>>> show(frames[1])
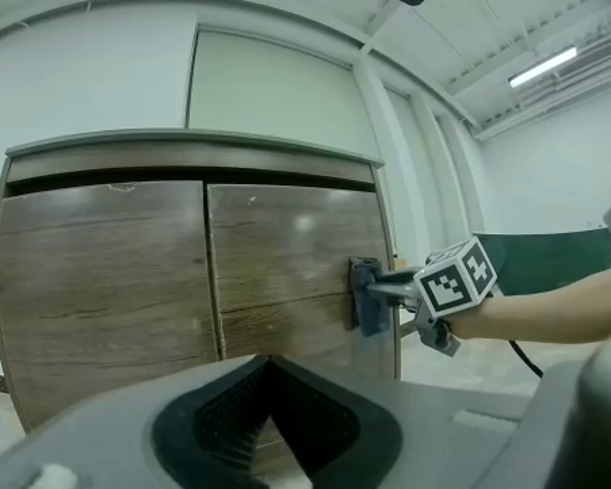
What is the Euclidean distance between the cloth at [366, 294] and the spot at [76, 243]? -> 477 mm
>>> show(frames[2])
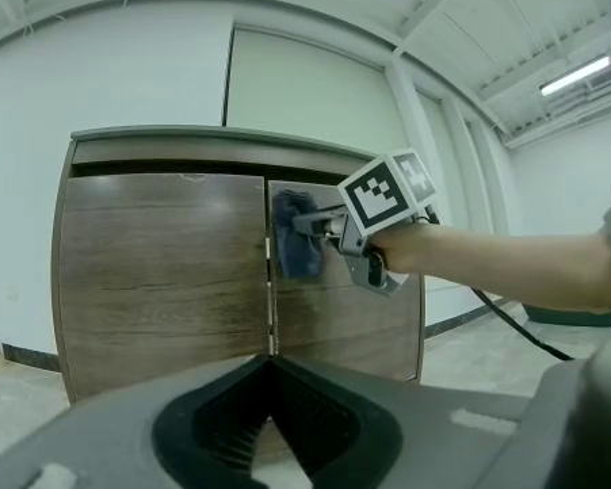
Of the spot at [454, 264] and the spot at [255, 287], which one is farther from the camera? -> The spot at [255, 287]
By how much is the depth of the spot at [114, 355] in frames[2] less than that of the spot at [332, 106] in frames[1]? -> 1304 mm
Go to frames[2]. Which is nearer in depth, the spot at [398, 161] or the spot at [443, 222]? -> The spot at [398, 161]
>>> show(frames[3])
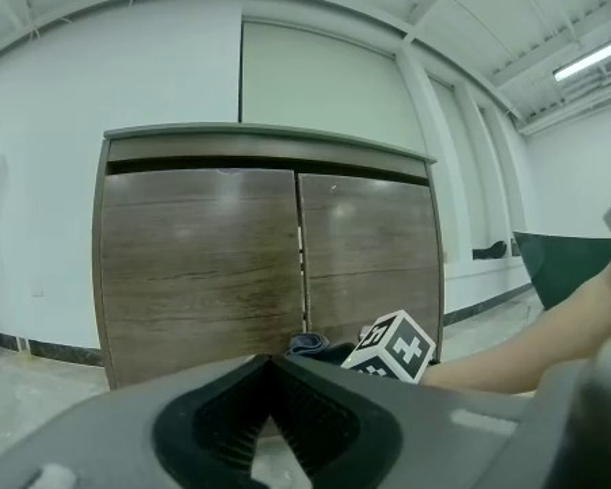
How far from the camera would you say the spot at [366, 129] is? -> 1361 mm
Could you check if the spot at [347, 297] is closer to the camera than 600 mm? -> Yes
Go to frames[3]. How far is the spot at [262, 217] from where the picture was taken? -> 349 mm
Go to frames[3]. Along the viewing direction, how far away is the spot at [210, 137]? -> 326 mm
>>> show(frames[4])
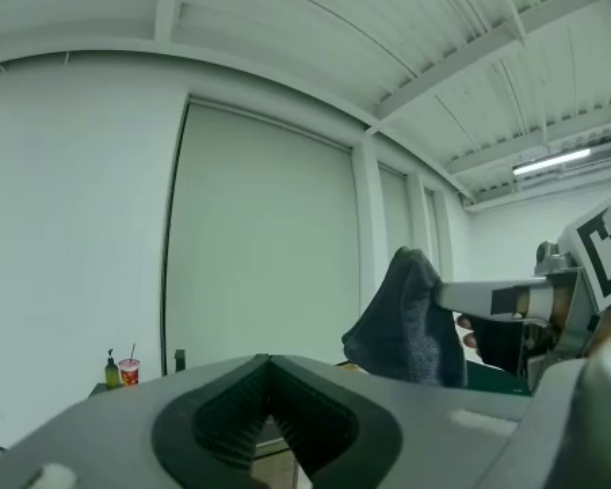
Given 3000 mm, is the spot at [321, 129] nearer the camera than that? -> Yes
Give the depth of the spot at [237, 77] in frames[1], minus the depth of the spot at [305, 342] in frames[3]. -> 786 mm
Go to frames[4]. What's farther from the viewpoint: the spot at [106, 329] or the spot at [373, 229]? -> The spot at [373, 229]
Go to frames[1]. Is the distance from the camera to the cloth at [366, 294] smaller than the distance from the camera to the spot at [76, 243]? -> No
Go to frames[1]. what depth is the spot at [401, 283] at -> 340 mm
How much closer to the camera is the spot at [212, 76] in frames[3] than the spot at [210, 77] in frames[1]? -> 163 mm
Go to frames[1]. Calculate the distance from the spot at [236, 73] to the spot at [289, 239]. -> 1473 mm
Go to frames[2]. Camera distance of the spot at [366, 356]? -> 386 mm
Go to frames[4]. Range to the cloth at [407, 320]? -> 191 mm
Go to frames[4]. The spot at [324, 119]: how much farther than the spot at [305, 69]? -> 271 mm
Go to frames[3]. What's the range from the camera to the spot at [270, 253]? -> 347 mm
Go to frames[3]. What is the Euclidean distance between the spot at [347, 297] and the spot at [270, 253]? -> 172 mm
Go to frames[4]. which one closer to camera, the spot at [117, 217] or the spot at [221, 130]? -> The spot at [117, 217]
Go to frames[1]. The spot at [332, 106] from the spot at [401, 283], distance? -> 1654 mm
